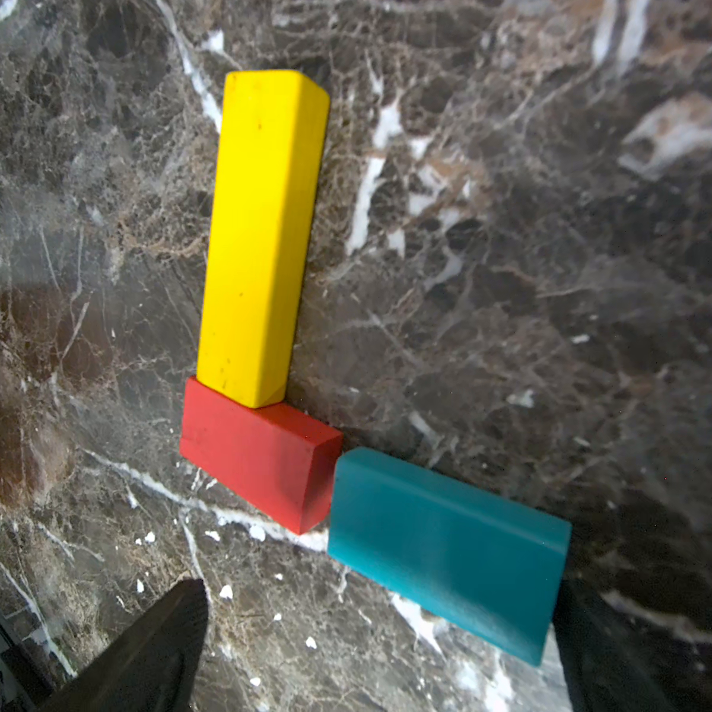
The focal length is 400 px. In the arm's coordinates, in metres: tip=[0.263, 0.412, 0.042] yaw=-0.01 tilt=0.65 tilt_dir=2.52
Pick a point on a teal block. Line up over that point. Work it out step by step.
Teal block: pixel (449, 550)
Where the gripper would land: (397, 574)
Gap right in the image ≈ 0.014 m
Gap up in the image ≈ 0.010 m
Image right, in the arm's axes = (cos(yaw), sin(yaw)) = (cos(-0.01), sin(-0.01)) = (1.000, -0.010)
Image up, in the arm's axes = (-sin(yaw), cos(yaw)) = (0.010, 1.000)
Move = gap right * image right + gap up * image up = 0.014 * (1.000, -0.010) + 0.010 * (0.010, 1.000) = (0.014, 0.010) m
Goal = tip + move = (0.263, 0.412) + (0.014, 0.010) = (0.277, 0.422) m
Distance to move = sqrt(0.014^2 + 0.010^2) = 0.017 m
Lined up before moving (within 0.02 m)? 0.017 < 0.02, so yes
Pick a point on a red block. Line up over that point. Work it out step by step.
Red block: pixel (258, 451)
Where the gripper would land: (397, 574)
Gap right in the image ≈ -0.050 m
Gap up in the image ≈ 0.021 m
Image right, in the arm's axes = (cos(yaw), sin(yaw)) = (cos(-0.01), sin(-0.01)) = (1.000, -0.010)
Image up, in the arm's axes = (-sin(yaw), cos(yaw)) = (0.010, 1.000)
Move = gap right * image right + gap up * image up = -0.050 * (1.000, -0.010) + 0.021 * (0.010, 1.000) = (-0.050, 0.022) m
Goal = tip + move = (0.263, 0.412) + (-0.050, 0.022) = (0.213, 0.434) m
Distance to move = sqrt((-0.050)^2 + 0.022^2) = 0.055 m
Lined up before moving (within 0.02 m)? 0.055 >= 0.02, so no
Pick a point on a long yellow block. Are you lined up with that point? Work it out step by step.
Long yellow block: pixel (261, 235)
Where the gripper would land: (397, 574)
Gap right in the image ≈ -0.047 m
Gap up in the image ≈ 0.084 m
Image right, in the arm's axes = (cos(yaw), sin(yaw)) = (cos(-0.01), sin(-0.01)) = (1.000, -0.010)
Image up, in the arm's axes = (-sin(yaw), cos(yaw)) = (0.010, 1.000)
Move = gap right * image right + gap up * image up = -0.047 * (1.000, -0.010) + 0.084 * (0.010, 1.000) = (-0.046, 0.084) m
Goal = tip + move = (0.263, 0.412) + (-0.046, 0.084) = (0.217, 0.496) m
Distance to move = sqrt((-0.046)^2 + 0.084^2) = 0.096 m
Lined up (within 0.02 m)? 0.096 >= 0.02, so no
